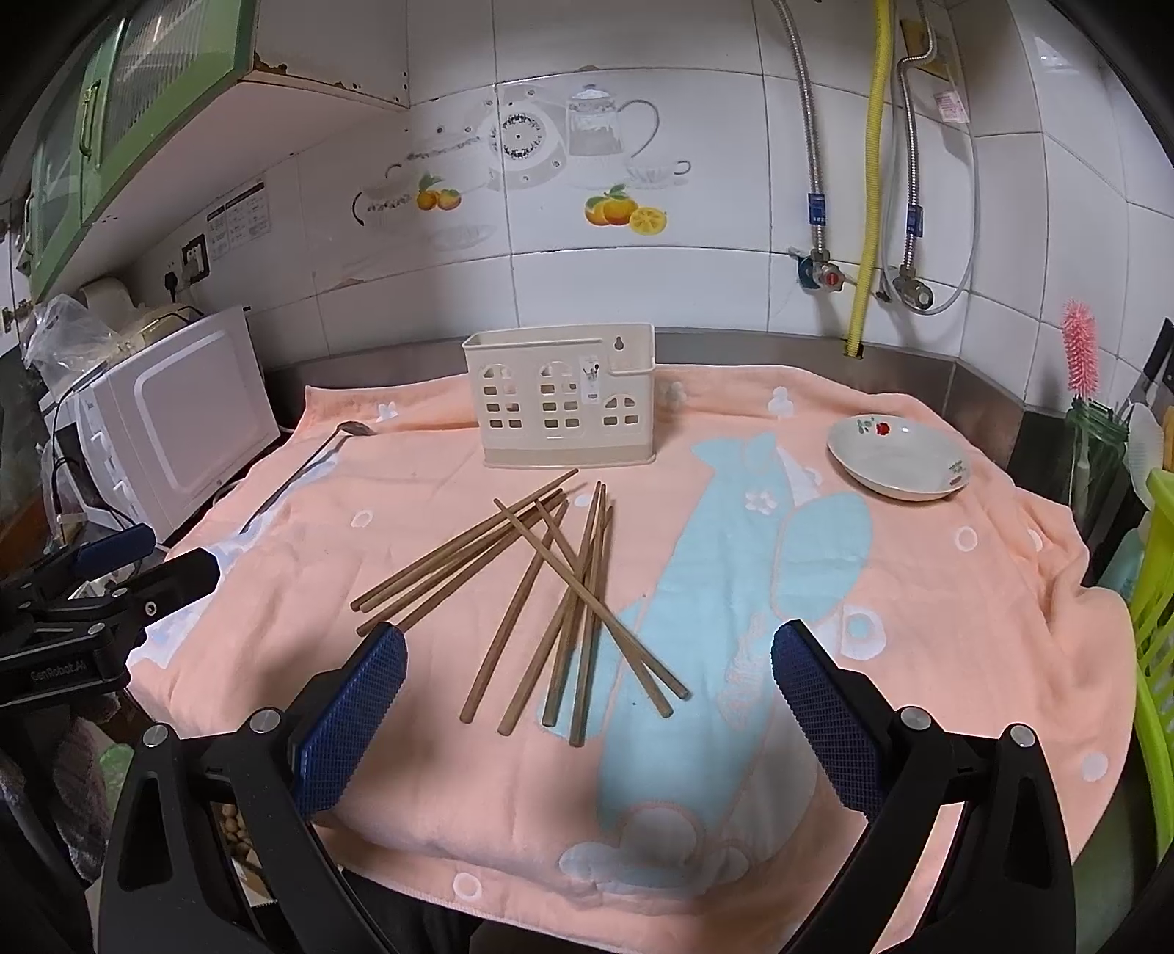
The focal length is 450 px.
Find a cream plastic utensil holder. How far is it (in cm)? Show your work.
Location: (564, 395)
Opposite edges: (473, 400), (652, 393)
Size in the image = sqrt((652 - 473)^2 + (400 - 393)^2) = 179 px
Physical size: about 18.7 cm
Distance from the camera = focal length * physical size / size in the image = 450 * 18.7 / 179 = 47.0 cm
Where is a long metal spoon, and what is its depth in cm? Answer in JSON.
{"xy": [352, 428], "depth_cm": 56.7}
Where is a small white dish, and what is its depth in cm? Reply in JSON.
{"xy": [902, 459], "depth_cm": 44.6}
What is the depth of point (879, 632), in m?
0.271
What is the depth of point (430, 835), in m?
0.186
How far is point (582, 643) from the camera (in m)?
0.290
